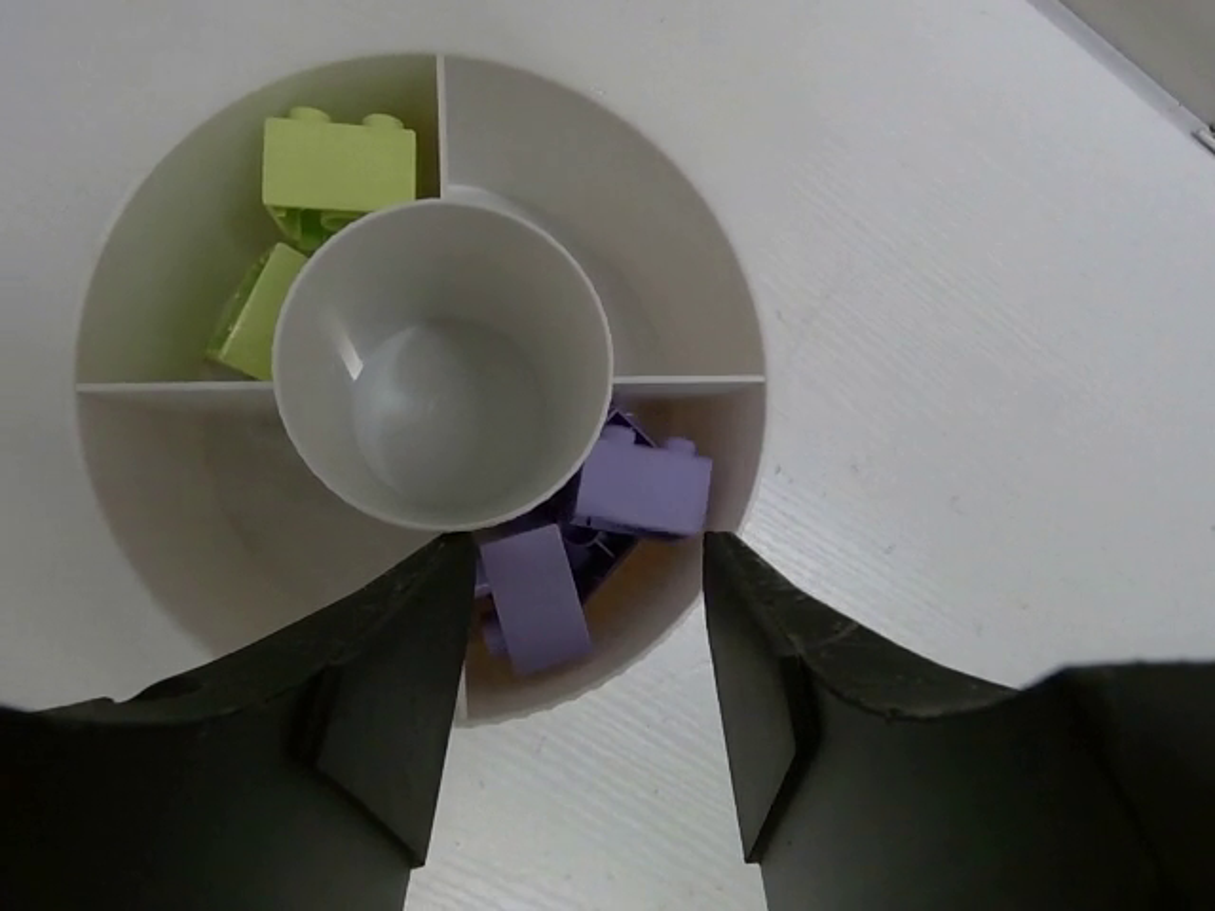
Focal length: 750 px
In standard image pixel coordinates, would the check x(the purple lego at pixel [528, 574]) > x(the green lego at pixel [331, 171]) pass?
[a] no [b] yes
b
Would a robot that believes the purple lego at pixel [528, 574] is further right than the green lego at pixel [331, 171] in this view be mistaken?
[a] no [b] yes
a
